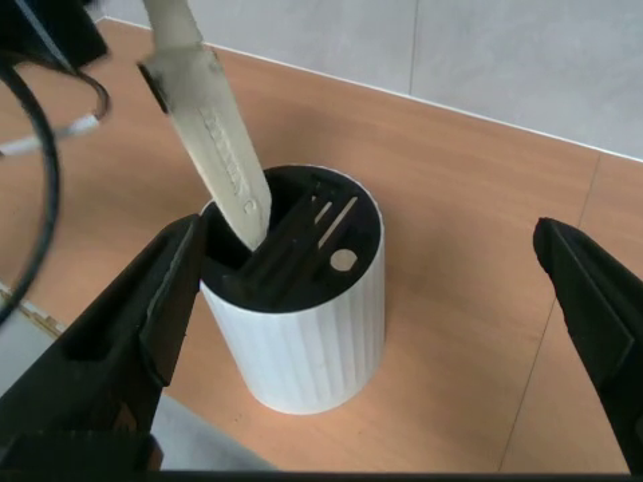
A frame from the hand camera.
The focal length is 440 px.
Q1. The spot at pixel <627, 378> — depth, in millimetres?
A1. Somewhere near 82 millimetres.

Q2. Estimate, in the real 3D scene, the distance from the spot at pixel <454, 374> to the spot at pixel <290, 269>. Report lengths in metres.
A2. It's about 0.226 metres.

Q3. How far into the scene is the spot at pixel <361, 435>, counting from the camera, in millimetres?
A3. 402 millimetres, roughly.

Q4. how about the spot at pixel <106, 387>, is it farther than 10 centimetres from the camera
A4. no

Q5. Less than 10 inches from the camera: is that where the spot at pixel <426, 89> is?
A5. no

